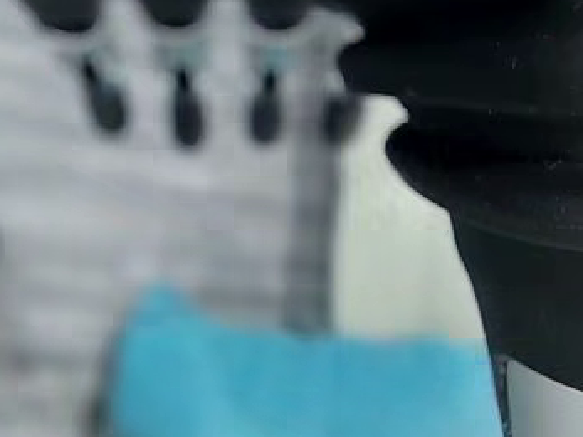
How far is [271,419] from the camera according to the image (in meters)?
0.437

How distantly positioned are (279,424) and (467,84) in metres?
0.415

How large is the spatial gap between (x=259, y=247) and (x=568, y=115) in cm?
61.4

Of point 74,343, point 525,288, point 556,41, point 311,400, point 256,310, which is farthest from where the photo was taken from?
point 256,310

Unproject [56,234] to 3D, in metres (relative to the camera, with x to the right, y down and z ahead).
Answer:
(-0.256, 0.017, 0.552)

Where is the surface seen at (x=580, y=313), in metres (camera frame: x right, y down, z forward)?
(0.039, 0.013, 0.076)

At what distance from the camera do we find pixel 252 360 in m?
0.466

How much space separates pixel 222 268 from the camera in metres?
0.635

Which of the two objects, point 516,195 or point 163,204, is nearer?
point 516,195

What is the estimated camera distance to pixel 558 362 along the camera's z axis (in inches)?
3.22

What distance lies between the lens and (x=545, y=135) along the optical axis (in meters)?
0.064

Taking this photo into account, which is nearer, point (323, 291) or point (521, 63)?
point (521, 63)

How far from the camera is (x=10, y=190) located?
21.23 inches

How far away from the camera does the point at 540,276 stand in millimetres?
77

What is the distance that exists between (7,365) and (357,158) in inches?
18.13

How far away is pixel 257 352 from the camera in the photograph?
1.535 ft

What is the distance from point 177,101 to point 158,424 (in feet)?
1.344

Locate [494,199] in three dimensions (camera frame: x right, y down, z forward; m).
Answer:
(0.025, -0.002, 0.068)

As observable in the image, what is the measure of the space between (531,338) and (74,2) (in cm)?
9.7

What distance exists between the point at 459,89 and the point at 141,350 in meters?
0.515

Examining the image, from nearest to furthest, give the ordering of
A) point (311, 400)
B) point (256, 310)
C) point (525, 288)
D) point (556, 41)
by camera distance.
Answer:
point (556, 41), point (525, 288), point (311, 400), point (256, 310)

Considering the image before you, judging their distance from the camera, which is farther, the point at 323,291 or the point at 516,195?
the point at 323,291

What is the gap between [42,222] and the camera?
54.8cm
